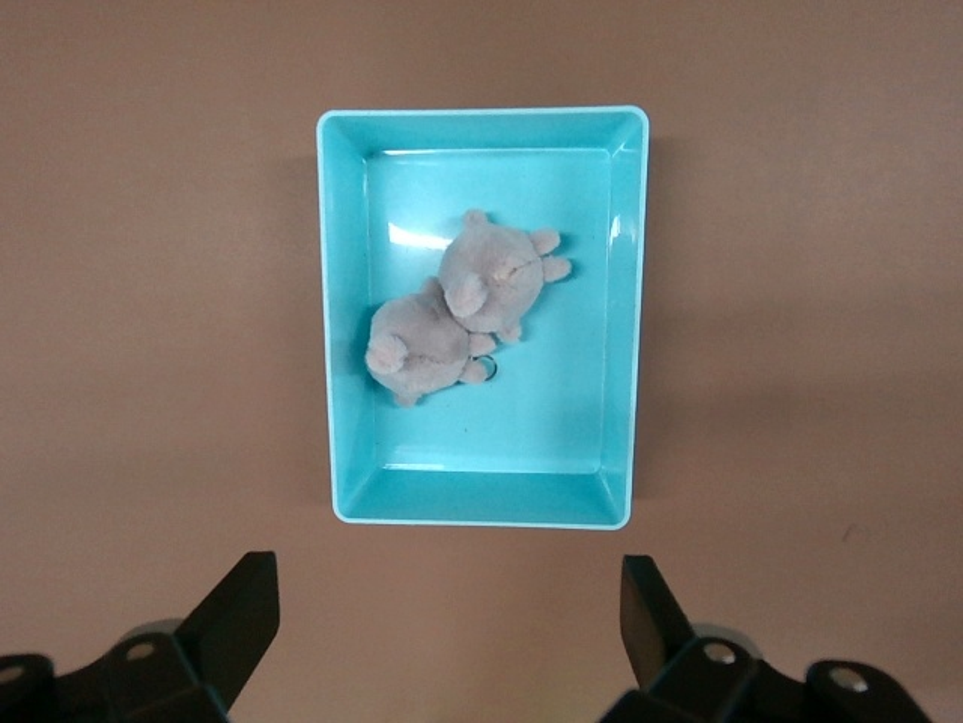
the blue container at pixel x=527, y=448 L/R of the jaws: Right.
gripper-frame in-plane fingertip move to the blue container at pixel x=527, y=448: Right by 4.9 centimetres, then down by 5.0 centimetres.
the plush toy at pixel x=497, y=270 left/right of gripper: Right.
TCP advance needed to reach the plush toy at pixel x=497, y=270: 30.6 centimetres.
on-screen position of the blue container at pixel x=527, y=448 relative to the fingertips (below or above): Above.
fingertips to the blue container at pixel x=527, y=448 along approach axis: 39.8 centimetres.
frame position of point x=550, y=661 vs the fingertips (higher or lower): Lower.
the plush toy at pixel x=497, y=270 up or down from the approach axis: Up.
